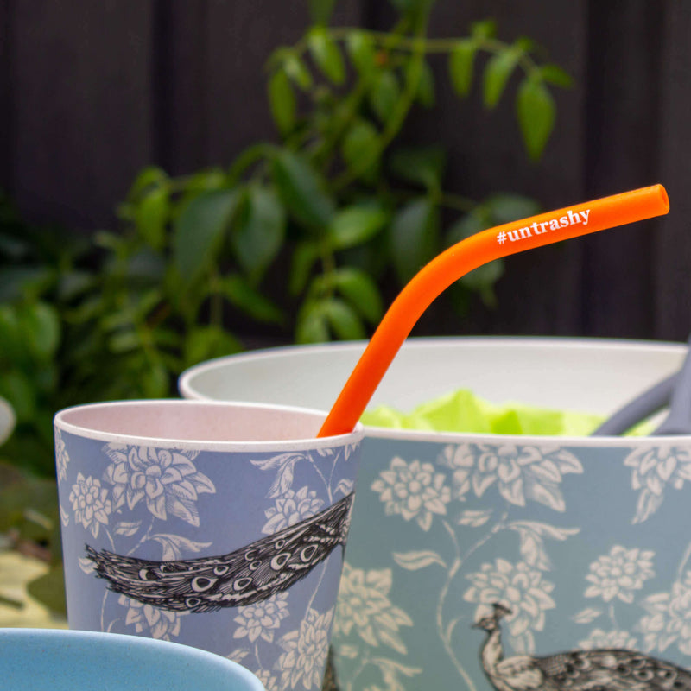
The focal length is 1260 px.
How broad is the orange silicone straw? In cm, please.
Answer: 0.8 centimetres
I'd like the distance from the camera to the cup rim at (201, 442). In cm, please.
Answer: 34.0 centimetres
How much is the distance from the cup rim at (201, 442) to the orange silicone straw at (468, 263)? In cm, please.
Answer: 8.7 centimetres
How big is the cup rim at (201, 442) along its longest side? In cm, please.
Answer: 8.4 centimetres
